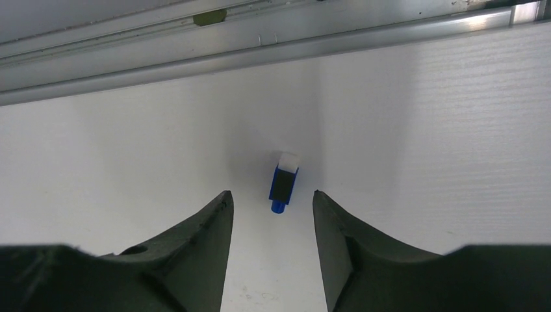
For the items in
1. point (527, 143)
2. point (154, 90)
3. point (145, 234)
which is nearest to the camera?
point (527, 143)

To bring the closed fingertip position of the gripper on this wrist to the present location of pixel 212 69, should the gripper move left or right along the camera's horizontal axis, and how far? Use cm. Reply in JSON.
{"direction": "left", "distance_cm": 3.7}

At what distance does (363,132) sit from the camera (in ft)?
0.516

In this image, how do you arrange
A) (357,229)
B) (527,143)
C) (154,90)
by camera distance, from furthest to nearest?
(154,90) > (527,143) > (357,229)

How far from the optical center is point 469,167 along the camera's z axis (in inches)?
5.96

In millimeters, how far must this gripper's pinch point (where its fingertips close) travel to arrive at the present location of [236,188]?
52

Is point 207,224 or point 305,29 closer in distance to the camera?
point 207,224

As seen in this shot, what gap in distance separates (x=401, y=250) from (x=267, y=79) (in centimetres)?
11.8

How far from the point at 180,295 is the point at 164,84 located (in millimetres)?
144

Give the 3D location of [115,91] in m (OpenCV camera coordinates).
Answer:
(-0.107, -0.045, 0.186)

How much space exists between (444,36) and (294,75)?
75 millimetres

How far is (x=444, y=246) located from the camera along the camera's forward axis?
0.575 feet

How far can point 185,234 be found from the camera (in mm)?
83

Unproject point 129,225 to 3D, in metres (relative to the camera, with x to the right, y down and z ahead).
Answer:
(-0.126, 0.057, 0.240)

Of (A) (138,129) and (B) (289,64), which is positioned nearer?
(B) (289,64)

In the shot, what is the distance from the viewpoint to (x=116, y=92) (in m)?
0.186

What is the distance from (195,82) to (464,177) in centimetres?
16.4

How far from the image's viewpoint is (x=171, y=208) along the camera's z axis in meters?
0.219

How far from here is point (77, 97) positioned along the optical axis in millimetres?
196

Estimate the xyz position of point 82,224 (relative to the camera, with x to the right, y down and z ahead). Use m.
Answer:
(-0.178, 0.061, 0.257)

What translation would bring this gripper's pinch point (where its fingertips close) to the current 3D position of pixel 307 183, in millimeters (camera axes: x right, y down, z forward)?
(22, -2, 30)

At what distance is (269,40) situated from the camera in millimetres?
158

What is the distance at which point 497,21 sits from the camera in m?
0.126

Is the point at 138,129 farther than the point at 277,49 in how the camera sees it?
Yes

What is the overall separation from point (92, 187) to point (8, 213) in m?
0.129

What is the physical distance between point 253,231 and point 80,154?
14.9cm

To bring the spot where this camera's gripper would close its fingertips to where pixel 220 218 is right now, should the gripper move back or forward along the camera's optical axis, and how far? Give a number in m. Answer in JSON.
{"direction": "back", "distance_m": 0.041}
